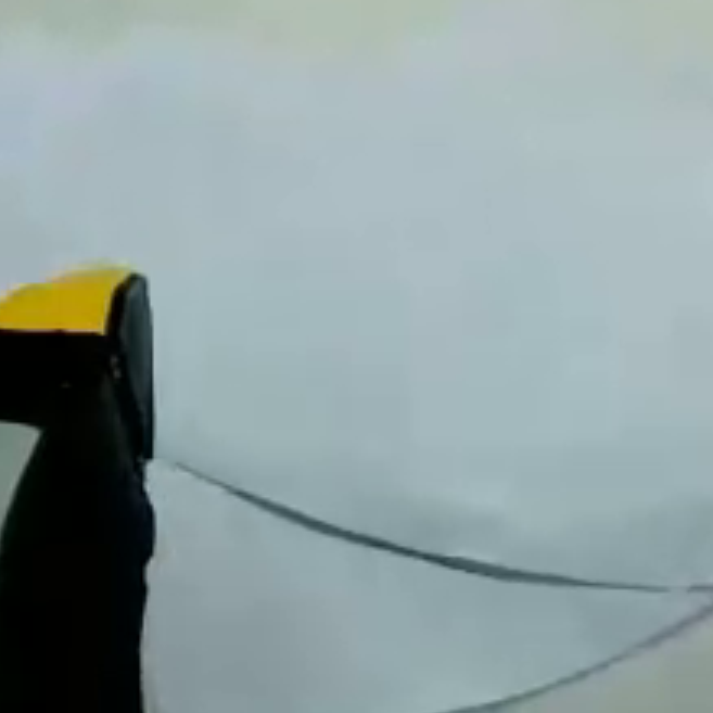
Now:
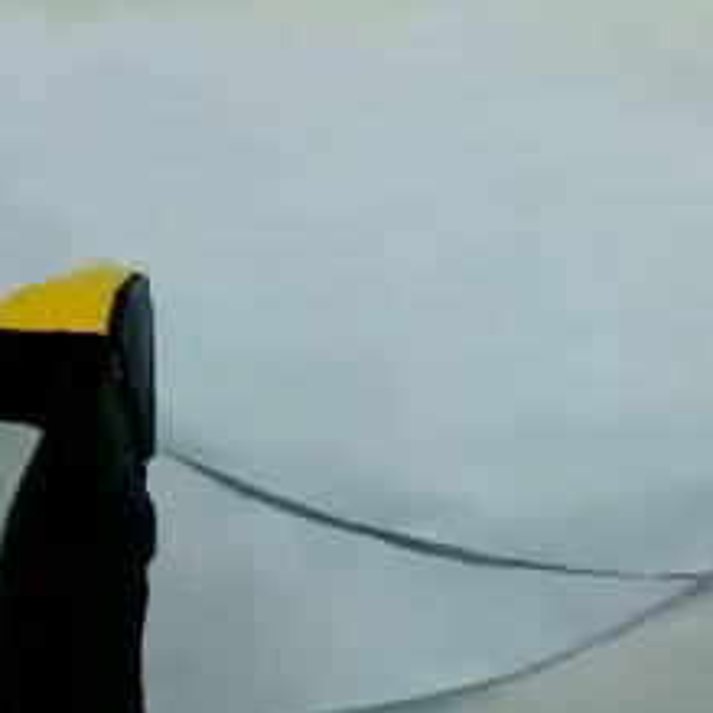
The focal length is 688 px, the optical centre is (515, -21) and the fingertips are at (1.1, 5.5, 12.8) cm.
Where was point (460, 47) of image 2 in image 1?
[482, 64]
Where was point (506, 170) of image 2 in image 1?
[528, 187]
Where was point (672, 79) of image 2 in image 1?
[692, 92]
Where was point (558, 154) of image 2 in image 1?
[579, 170]
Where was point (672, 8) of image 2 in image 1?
[692, 19]
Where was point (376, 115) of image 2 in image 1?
[399, 135]
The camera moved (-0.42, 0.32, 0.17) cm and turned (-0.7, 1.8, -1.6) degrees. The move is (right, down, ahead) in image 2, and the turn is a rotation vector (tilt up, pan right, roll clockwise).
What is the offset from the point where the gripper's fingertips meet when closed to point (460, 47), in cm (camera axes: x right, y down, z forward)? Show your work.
Match in image 1: (482, 64)
Lens distortion: small
Without the rotation = (482, 64) rotated by (0.7, -1.8, 1.6) degrees = (458, 54)
Shift in y = 54 − 47 = 7 px, too small to triangulate
Estimated depth ≈ 30.3 cm
Right of the camera = (x − centre x) × depth / focal length = (460 − 515) × 30.3 / 688 = -2.4 cm
Down from the camera = (y − centre y) × depth / focal length = (47 − (-21)) × 30.3 / 688 = 3.0 cm
From the fingertips = (right, down, depth) − fingertips = (-2.4, 3.0, 30.3) − (1.1, 5.5, 12.8) = (-3.5, -2.5, 17.5) cm
Between the fingers? no
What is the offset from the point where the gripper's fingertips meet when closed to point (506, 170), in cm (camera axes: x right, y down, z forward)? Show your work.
Match in image 1: (528, 187)
Lens distortion: small
Without the rotation = (528, 187) rotated by (0.7, -1.8, 1.6) degrees = (501, 178)
Shift in y = 178 − 170 = 8 px, too small to triangulate
Estimated depth ≈ 21.9 cm
Right of the camera ≈ -0.3 cm
Down from the camera ≈ 6.3 cm
From the fingertips = (right, down, depth) − fingertips = (-0.3, 6.3, 21.9) − (1.1, 5.5, 12.8) = (-1.4, 0.8, 9.1) cm
Between the fingers? no
